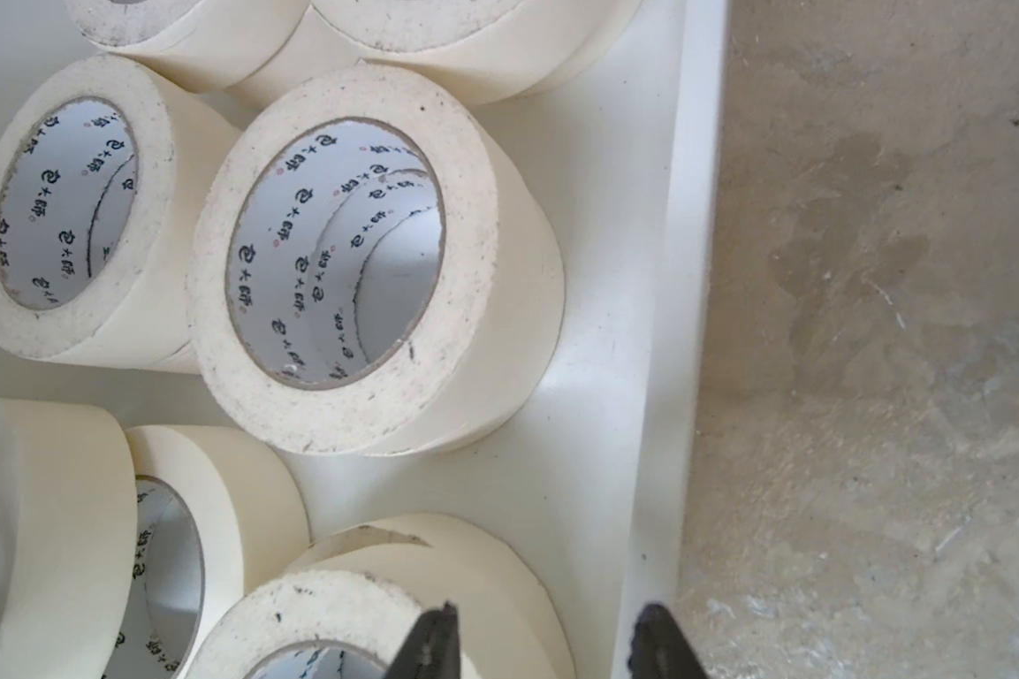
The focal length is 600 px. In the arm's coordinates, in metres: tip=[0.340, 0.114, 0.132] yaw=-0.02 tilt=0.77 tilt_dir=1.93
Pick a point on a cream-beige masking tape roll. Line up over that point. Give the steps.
Cream-beige masking tape roll: pixel (379, 275)
Going straight down, the gripper lands at: (660, 544)
Error right in the image ≈ -0.117 m
Error up in the image ≈ 0.099 m
Image right, in the arm's axes = (cos(yaw), sin(yaw)) = (cos(-0.02), sin(-0.02)) = (1.000, -0.020)
Image up, in the arm's axes = (-sin(yaw), cos(yaw)) = (0.020, 1.000)
Move = error right × image right + error up × image up = -0.117 × (1.000, -0.020) + 0.099 × (0.020, 1.000) = (-0.115, 0.101) m
Goal = tip + move = (0.340, 0.114) + (-0.115, 0.101) = (0.225, 0.215) m
Length of the move = √((-0.115)² + 0.101²) = 0.153 m
Lined up before the move (within 0.02 m)? 0.153 ≥ 0.02, so no
